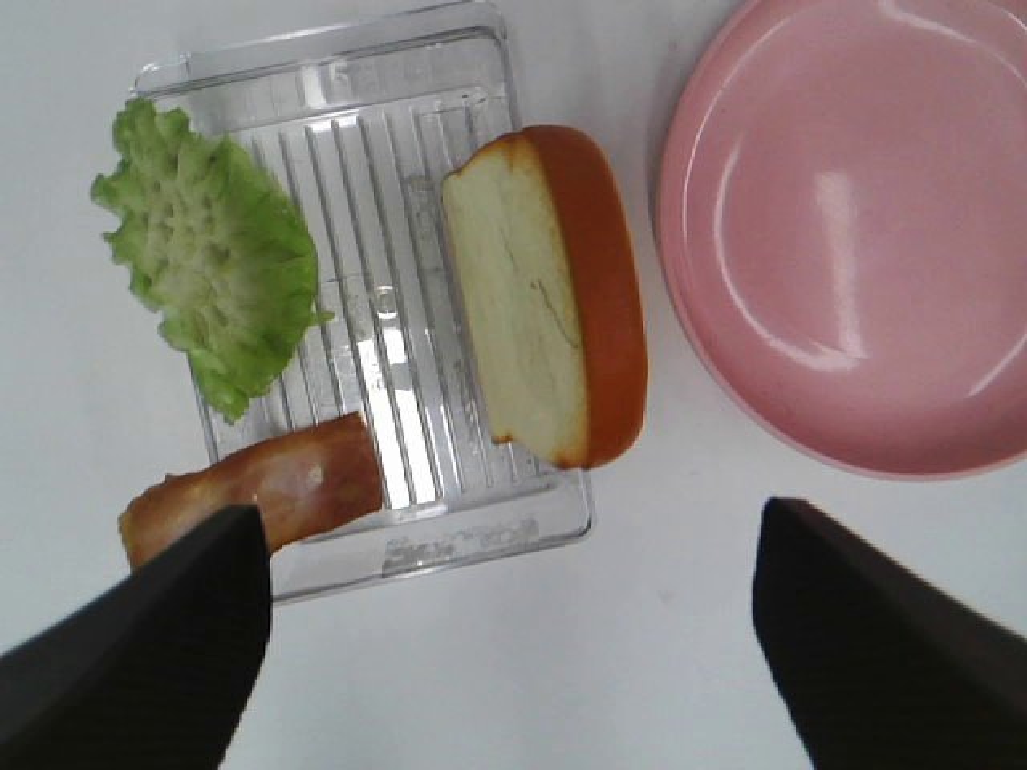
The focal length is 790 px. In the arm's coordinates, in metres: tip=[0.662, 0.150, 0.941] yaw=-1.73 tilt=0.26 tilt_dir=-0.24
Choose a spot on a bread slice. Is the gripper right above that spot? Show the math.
Bread slice: at (539, 241)
Where the gripper would land: (489, 385)
Gap right in the picture ≈ 0.012 m
Gap up in the picture ≈ 0.053 m
Picture right, in the arm's axes = (cos(yaw), sin(yaw)) = (cos(-1.73), sin(-1.73)) = (-0.159, -0.987)
Picture up, in the arm's axes = (-sin(yaw), cos(yaw)) = (0.987, -0.159)
Move = gap right × picture right + gap up × picture up = 0.012 × (-0.159, -0.987) + 0.053 × (0.987, -0.159) = (0.050, -0.020) m
Goal = tip + move = (0.662, 0.150) + (0.050, -0.020) = (0.712, 0.130) m
Distance to move = √(0.050² + (-0.020)²) = 0.054 m
Lined up (within 0.02 m)? 0.054 ≥ 0.02, so no
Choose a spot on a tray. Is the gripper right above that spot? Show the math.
Tray: at (358, 113)
Where the gripper would land: (489, 385)
Gap right in the picture ≈ -0.055 m
Gap up in the picture ≈ 0.108 m
Picture right, in the arm's axes = (cos(yaw), sin(yaw)) = (cos(-1.73), sin(-1.73)) = (-0.159, -0.987)
Picture up, in the arm's axes = (-sin(yaw), cos(yaw)) = (0.987, -0.159)
Move = gap right × picture right + gap up × picture up = -0.055 × (-0.159, -0.987) + 0.108 × (0.987, -0.159) = (0.115, 0.037) m
Goal = tip + move = (0.662, 0.150) + (0.115, 0.037) = (0.777, 0.187) m
Distance to move = √(0.115² + 0.037²) = 0.121 m
Lined up (within 0.02 m)? 0.121 ≥ 0.02, so no
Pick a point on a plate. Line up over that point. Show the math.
Plate: at (843, 201)
Where the gripper would land: (489, 385)
Gap right in the picture ≈ 0.147 m
Gap up in the picture ≈ 0.075 m
Picture right, in the arm's axes = (cos(yaw), sin(yaw)) = (cos(-1.73), sin(-1.73)) = (-0.159, -0.987)
Picture up, in the arm's axes = (-sin(yaw), cos(yaw)) = (0.987, -0.159)
Move = gap right × picture right + gap up × picture up = 0.147 × (-0.159, -0.987) + 0.075 × (0.987, -0.159) = (0.051, -0.157) m
Goal = tip + move = (0.662, 0.150) + (0.051, -0.157) = (0.713, -0.007) m
Distance to move = √(0.051² + (-0.157)²) = 0.165 m
Lined up before the move (within 0.02 m)? 0.165 ≥ 0.02, so no
